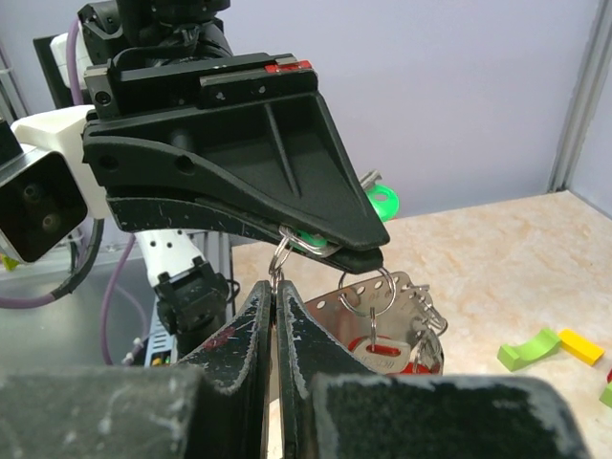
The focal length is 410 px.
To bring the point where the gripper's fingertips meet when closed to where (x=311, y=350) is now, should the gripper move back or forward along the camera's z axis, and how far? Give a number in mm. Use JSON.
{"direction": "back", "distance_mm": 64}

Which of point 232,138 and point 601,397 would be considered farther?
point 601,397

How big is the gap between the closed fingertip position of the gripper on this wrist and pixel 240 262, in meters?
0.622

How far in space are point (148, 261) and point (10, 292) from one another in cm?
42.5

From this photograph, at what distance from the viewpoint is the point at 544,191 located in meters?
0.945

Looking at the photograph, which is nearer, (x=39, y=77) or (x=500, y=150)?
(x=39, y=77)

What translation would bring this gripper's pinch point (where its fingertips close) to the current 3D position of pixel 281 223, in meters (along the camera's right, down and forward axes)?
(0.002, -0.024, 0.006)

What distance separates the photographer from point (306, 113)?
0.180m

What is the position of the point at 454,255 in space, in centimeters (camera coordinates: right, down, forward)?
(25.8, 4.6, 73.1)

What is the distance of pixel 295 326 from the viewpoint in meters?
0.098

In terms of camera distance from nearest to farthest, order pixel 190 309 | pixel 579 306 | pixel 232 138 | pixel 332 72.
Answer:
pixel 232 138 < pixel 190 309 < pixel 579 306 < pixel 332 72

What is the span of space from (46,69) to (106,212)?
1.117 feet

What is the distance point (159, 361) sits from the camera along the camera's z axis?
576 millimetres

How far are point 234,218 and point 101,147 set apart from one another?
2.30 inches

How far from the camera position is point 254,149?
174mm

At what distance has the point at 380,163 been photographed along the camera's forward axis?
2.720 ft

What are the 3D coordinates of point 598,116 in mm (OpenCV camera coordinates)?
(561, -218, 815)

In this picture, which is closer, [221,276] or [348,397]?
[348,397]

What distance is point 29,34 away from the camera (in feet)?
1.958

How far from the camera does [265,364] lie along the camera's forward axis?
76 millimetres

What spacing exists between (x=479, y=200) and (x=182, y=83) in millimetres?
870

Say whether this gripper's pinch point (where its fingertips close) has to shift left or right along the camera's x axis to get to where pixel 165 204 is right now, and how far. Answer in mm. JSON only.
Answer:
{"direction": "left", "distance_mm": 50}

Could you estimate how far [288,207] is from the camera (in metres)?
0.151

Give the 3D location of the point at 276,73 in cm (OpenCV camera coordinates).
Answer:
(-1.2, -6.5, 17.2)

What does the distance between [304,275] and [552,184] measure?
61.4cm

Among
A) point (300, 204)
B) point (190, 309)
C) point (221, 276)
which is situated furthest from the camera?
point (221, 276)

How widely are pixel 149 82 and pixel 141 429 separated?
168 mm
